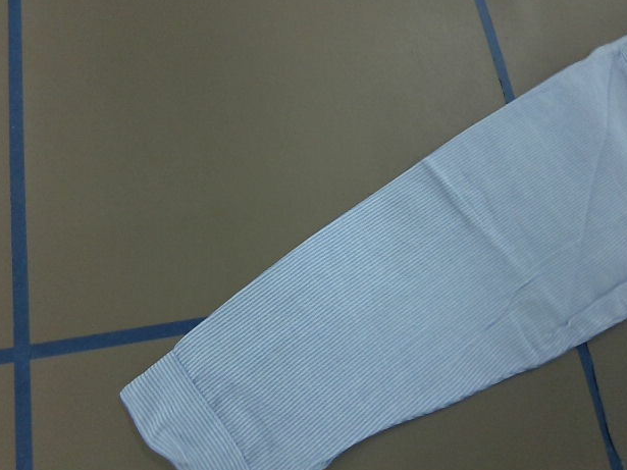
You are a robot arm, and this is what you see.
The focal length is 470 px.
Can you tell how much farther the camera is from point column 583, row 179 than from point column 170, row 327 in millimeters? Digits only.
71

